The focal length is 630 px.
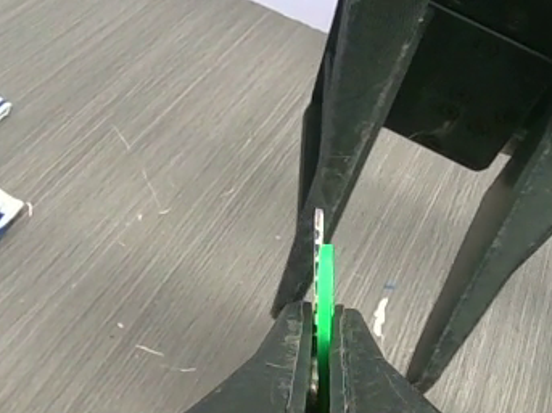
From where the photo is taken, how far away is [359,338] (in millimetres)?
117

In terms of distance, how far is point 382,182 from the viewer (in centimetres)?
50.1

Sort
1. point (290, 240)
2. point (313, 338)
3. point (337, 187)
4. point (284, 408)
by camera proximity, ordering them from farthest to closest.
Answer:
point (290, 240) → point (337, 187) → point (313, 338) → point (284, 408)

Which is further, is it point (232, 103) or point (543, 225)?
point (232, 103)

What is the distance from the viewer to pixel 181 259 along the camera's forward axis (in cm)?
42.7

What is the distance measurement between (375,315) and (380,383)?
330mm

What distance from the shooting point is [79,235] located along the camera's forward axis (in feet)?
1.410

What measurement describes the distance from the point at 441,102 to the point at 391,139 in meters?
0.367

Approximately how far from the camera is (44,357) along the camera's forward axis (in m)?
0.369

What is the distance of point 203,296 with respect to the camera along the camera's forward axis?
410 mm

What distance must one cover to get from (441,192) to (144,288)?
0.246m

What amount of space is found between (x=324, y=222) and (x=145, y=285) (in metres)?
0.278

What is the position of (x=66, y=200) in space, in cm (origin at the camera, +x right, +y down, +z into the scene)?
(-14.4, -0.4, 44.8)

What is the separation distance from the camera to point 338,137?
0.486ft

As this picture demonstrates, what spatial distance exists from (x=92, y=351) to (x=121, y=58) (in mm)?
282

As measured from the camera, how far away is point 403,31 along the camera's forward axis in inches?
5.58

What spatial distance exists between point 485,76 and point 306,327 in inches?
3.36

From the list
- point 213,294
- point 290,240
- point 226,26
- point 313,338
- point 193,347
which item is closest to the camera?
point 313,338

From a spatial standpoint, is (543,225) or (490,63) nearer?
(543,225)

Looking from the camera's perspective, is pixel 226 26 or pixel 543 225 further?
pixel 226 26

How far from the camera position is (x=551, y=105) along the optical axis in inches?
5.61

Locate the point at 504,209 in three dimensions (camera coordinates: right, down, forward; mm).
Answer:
(53, 1, 144)

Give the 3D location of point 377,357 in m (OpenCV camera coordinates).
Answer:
(0.017, 0.026, 0.105)
